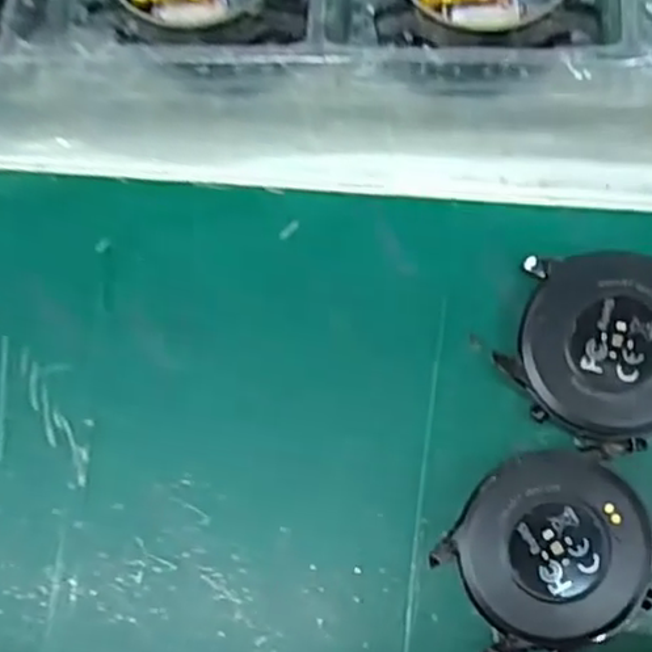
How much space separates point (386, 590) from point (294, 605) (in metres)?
0.023

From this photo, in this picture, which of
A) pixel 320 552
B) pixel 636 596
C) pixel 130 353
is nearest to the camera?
pixel 636 596

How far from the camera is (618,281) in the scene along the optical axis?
19.8cm

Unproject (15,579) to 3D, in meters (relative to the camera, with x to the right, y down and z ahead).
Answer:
(-0.077, 0.064, 0.212)

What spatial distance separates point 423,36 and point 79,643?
0.170 meters

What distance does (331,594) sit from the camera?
19.8 centimetres

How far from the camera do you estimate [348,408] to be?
211 millimetres

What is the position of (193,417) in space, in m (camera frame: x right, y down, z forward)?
(-0.033, 0.024, 0.216)

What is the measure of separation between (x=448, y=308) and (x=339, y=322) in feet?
0.091

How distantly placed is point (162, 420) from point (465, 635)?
9.3cm

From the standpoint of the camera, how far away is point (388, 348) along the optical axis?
0.213 m

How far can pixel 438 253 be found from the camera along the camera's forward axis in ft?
0.713

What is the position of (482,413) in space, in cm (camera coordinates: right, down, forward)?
(3.9, 2.2, 20.5)

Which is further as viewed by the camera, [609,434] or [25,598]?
[25,598]

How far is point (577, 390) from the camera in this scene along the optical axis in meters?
0.191

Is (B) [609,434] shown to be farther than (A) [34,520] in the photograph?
No

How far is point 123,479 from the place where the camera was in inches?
8.46

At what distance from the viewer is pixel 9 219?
23.6cm

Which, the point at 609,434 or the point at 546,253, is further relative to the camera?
the point at 546,253

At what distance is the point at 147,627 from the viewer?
0.665 feet

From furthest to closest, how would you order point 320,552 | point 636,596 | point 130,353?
point 130,353, point 320,552, point 636,596

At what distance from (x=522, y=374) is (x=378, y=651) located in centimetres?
7.5
